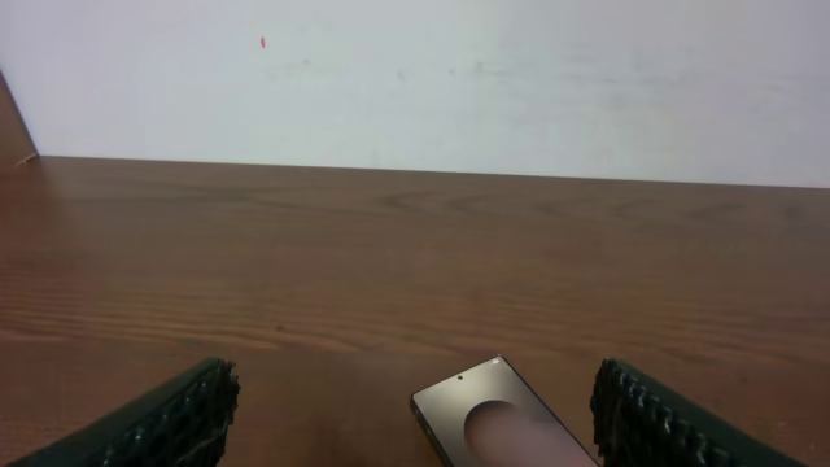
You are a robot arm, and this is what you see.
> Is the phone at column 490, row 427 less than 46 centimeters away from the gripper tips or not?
Yes
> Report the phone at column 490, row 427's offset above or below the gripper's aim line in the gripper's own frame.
Down by 15.5 centimeters
